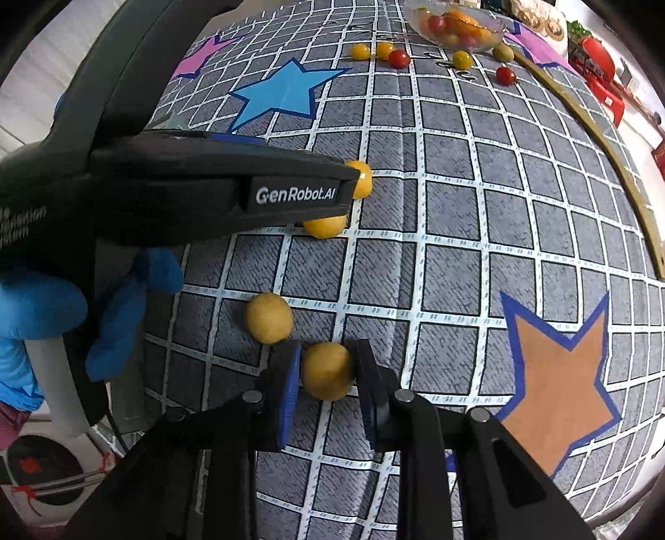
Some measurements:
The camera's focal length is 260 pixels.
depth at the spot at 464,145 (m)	0.136
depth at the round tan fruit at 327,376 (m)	0.107
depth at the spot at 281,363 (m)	0.099
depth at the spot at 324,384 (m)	0.107
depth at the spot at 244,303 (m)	0.143
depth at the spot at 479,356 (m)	0.110
